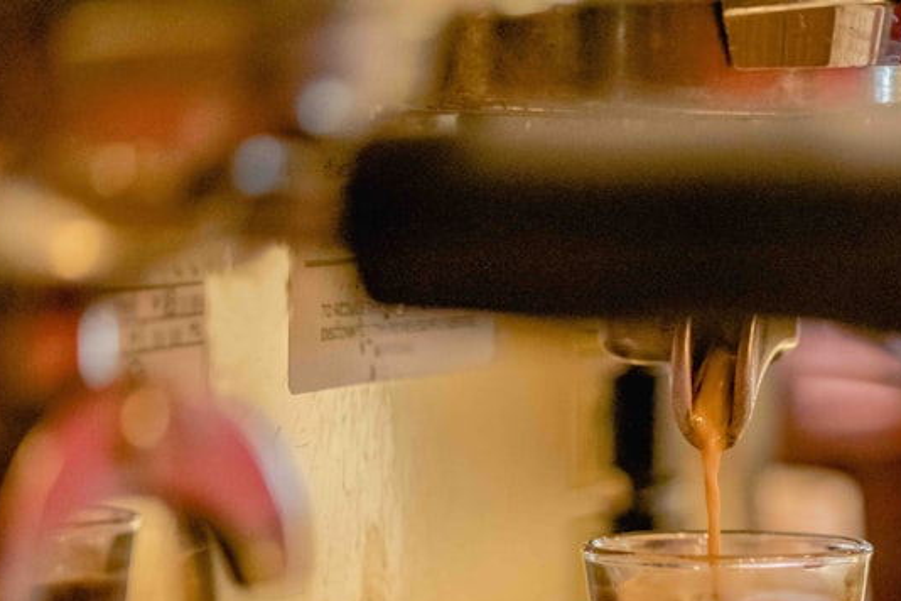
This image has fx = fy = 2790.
Input: Please tell me how long the glass rim @ (729,536) is. Measure in cm.
Output: approx. 4.9 cm
Input: Please determine how far apart the black portafilter handle @ (891,240) and the glass rim @ (729,536) are. Measure in cm.
Output: approx. 14.7 cm
Input: Guess how far the glass rim @ (729,536) is from the lens. Measure in cm.
Output: approx. 49.4 cm
Input: I want to know how far the black portafilter handle @ (891,240) is from the camera. Measure in cm.
Output: approx. 35.3 cm
